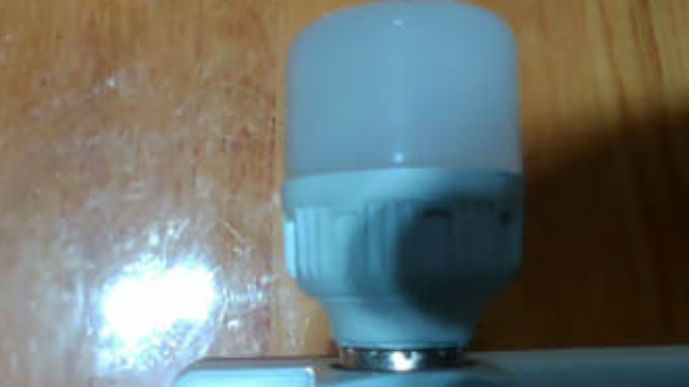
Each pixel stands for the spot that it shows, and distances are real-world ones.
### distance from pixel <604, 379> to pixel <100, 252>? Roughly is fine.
15 cm.

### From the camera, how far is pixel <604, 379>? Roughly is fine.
25 cm.

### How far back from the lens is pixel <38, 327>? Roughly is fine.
28 cm.

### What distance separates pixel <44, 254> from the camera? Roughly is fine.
28 cm.

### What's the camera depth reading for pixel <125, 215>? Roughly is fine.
28 cm.

